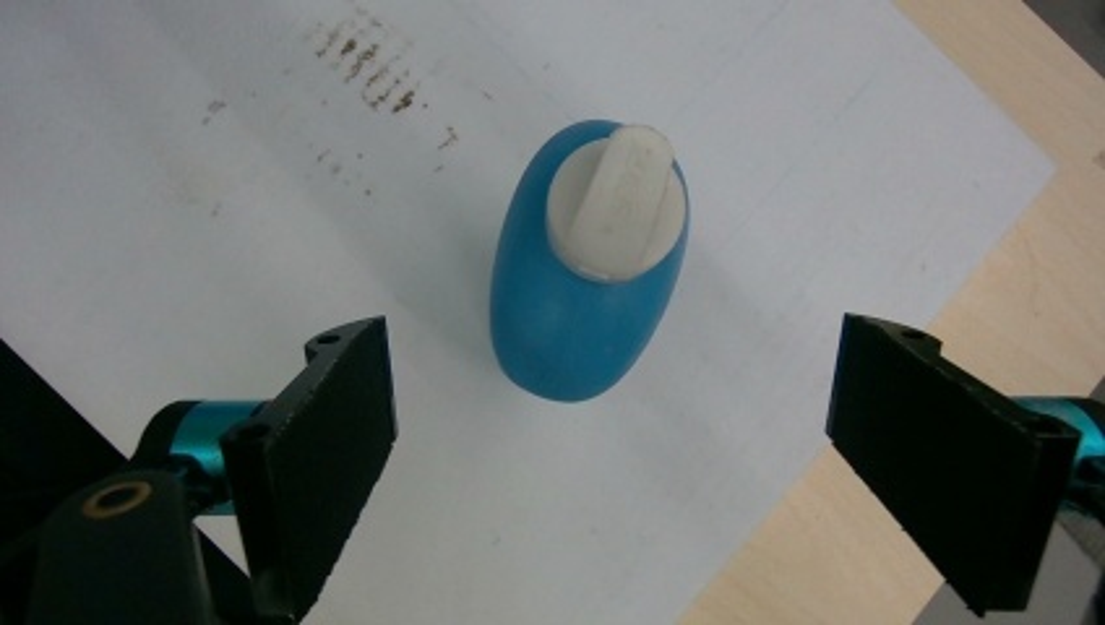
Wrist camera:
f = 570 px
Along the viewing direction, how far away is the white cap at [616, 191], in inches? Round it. approximately 5 inches
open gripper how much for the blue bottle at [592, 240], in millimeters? approximately 49 millimeters
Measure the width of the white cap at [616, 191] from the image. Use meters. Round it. approximately 0.03 meters
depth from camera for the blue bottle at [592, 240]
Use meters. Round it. approximately 0.13 meters
